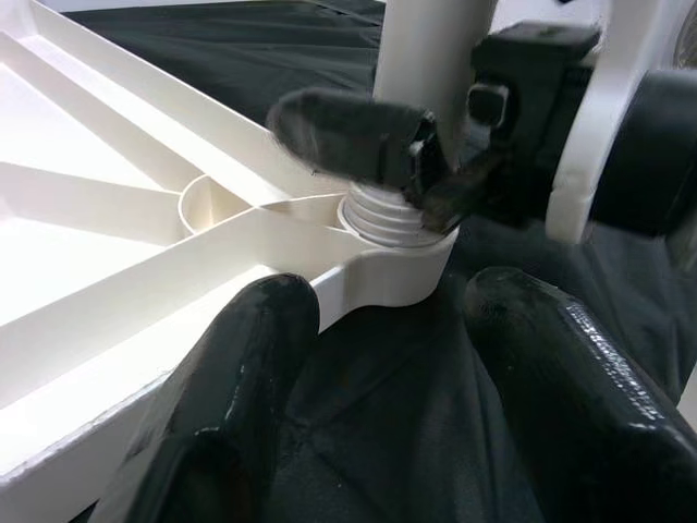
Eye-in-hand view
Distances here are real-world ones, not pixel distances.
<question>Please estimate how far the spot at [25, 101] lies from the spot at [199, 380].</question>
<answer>About 0.329 metres apart.</answer>
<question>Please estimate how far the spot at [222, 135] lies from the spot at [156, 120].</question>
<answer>About 0.052 metres apart.</answer>
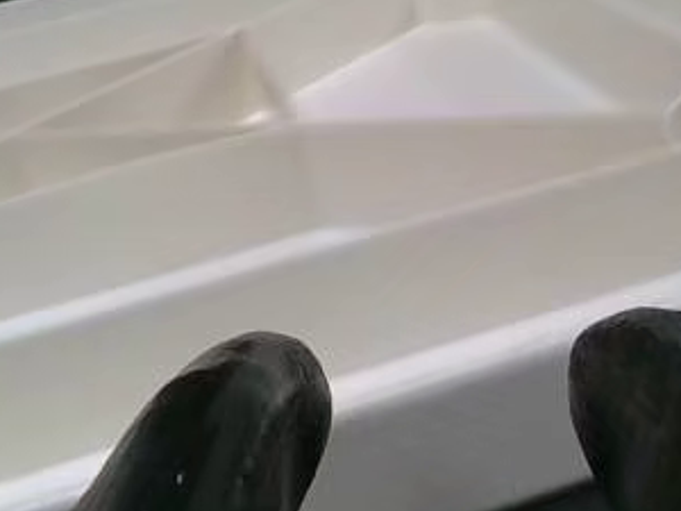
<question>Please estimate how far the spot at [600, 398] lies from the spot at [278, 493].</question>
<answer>About 0.035 metres apart.</answer>
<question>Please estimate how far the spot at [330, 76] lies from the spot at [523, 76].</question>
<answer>About 0.067 metres apart.</answer>
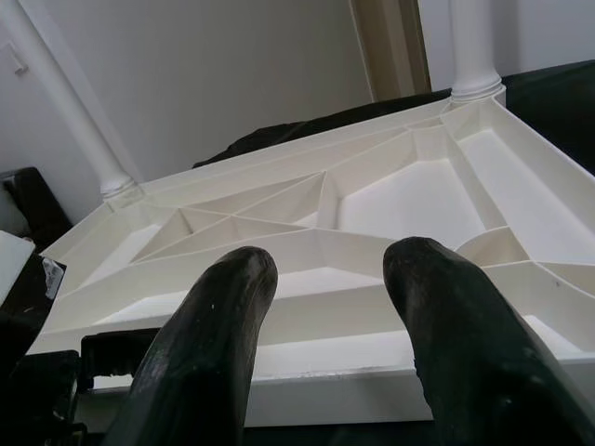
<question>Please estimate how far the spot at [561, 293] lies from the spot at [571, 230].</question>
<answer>About 0.064 metres apart.</answer>
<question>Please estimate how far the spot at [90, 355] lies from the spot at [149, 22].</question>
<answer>About 0.916 metres apart.</answer>
